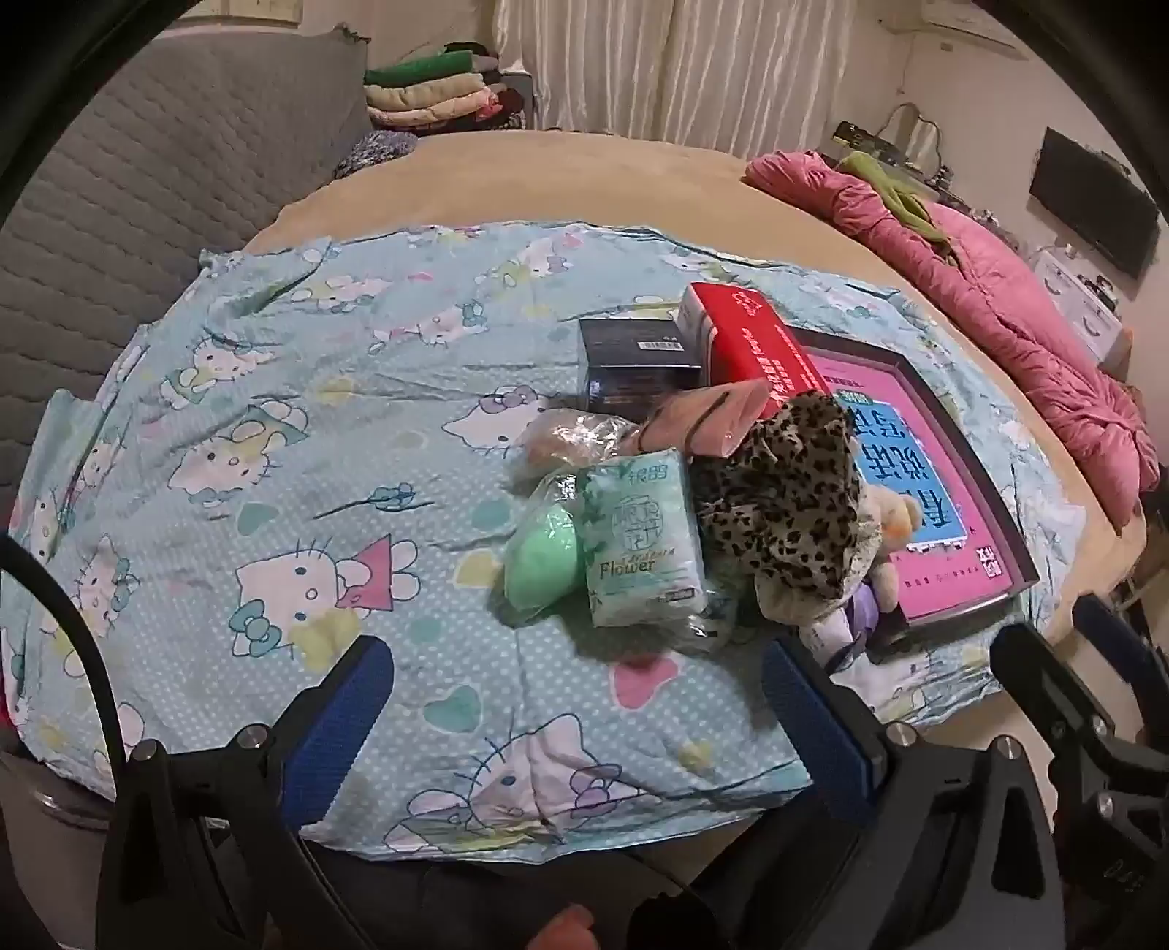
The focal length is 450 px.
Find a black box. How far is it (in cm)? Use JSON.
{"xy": [635, 361], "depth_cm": 27.3}
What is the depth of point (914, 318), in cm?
53.8
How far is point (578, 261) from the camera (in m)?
0.492
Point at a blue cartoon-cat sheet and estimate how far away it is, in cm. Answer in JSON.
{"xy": [282, 476], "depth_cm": 26.5}
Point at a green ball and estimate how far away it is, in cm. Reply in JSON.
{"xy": [546, 565], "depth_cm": 21.7}
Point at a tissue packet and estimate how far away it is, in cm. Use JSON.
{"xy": [635, 516], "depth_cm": 20.0}
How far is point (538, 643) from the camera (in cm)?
21.9
